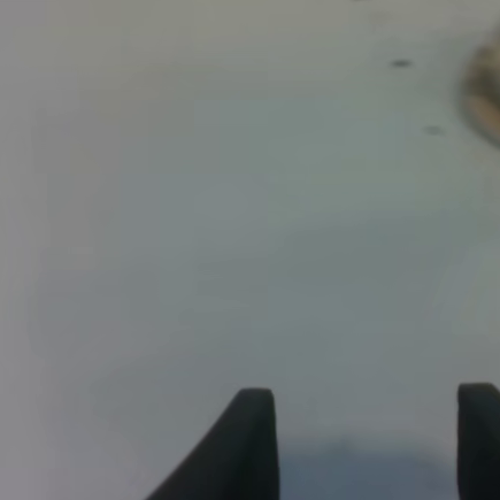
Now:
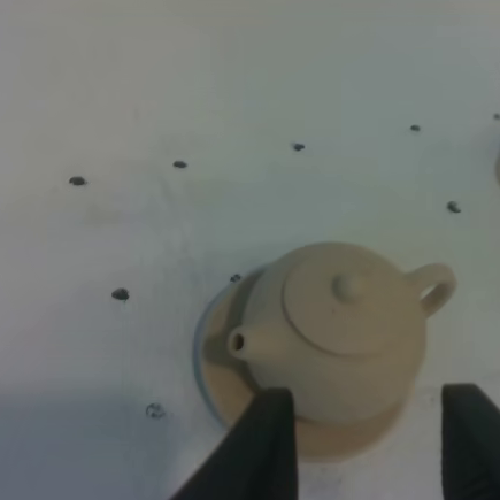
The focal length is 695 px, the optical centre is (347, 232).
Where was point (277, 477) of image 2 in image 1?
on the gripper
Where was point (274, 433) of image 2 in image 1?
on the gripper
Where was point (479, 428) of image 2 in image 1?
on the gripper
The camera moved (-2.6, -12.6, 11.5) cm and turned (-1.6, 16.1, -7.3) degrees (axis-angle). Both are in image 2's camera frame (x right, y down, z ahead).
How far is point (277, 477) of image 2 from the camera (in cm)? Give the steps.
Match in image 1: it moves with the camera, so can't triangulate
Depth ≈ 10.2 cm
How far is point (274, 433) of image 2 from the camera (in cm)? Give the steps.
Match in image 1: it moves with the camera, so can't triangulate
Depth ≈ 10.1 cm
